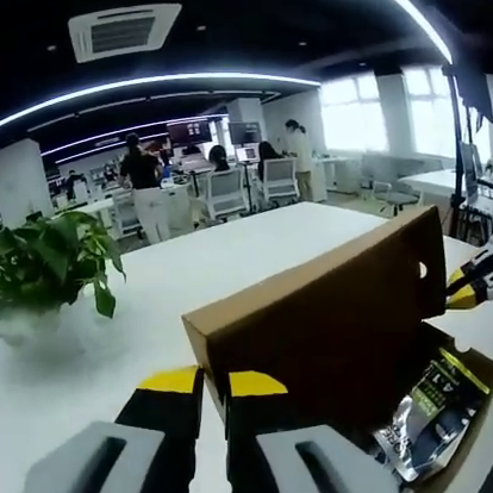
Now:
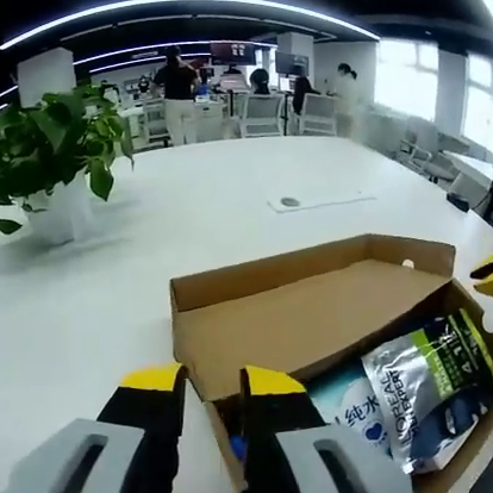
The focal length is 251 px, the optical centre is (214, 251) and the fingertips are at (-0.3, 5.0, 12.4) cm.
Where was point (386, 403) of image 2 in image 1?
[381, 436]
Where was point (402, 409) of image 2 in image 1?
[396, 437]
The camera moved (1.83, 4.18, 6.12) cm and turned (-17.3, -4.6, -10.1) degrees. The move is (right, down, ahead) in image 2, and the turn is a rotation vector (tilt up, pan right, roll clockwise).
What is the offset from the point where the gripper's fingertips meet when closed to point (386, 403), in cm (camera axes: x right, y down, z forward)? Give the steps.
Same point in image 1: (381, 436)
Lens distortion: too large to triangulate
Depth by eye ≈ 13.2 cm
Right of the camera ≈ 13.2 cm
Down from the camera ≈ 11.6 cm
From the fingertips = (right, down, depth) - fingertips = (13.2, 11.6, 13.2) - (-0.3, 5.0, 12.4) = (13.5, 6.6, 0.8) cm
Between the fingers? no
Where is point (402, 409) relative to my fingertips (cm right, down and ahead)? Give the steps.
Same point in image 1: (396, 437)
Lens distortion: too large to triangulate
Depth by eye ≈ 12.3 cm
Right of the camera ≈ 14.5 cm
Down from the camera ≈ 12.1 cm
From the fingertips = (right, down, depth) - fingertips = (14.5, 12.1, 12.3) - (-0.3, 5.0, 12.4) = (14.8, 7.1, -0.1) cm
Between the fingers? no
